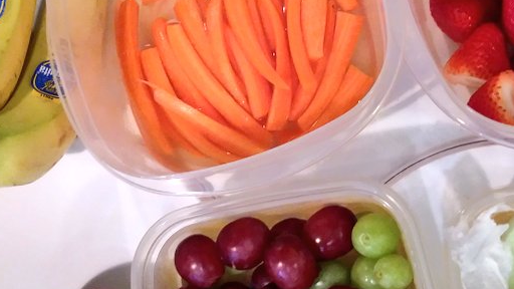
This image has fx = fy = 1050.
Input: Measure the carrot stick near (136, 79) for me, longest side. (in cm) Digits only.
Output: 8.9
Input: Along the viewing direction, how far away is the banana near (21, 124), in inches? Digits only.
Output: 20.4
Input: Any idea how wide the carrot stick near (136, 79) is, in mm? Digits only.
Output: 9
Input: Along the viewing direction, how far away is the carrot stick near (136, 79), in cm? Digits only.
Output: 56.2
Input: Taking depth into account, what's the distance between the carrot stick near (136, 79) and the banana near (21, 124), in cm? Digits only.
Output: 7.0
